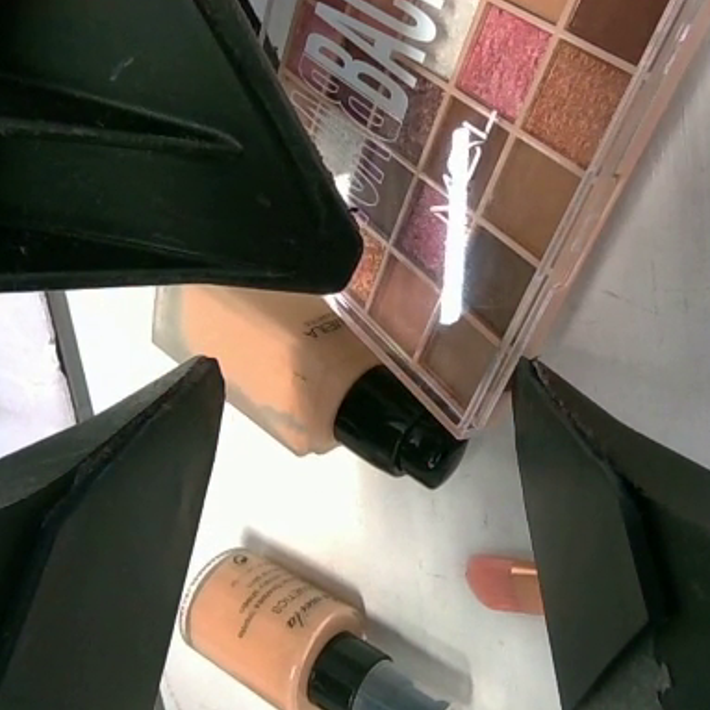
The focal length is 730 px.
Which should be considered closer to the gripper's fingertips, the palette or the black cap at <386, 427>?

the black cap

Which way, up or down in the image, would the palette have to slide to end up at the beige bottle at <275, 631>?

down

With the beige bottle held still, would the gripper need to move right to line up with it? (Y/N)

N

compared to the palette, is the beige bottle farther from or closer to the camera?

farther

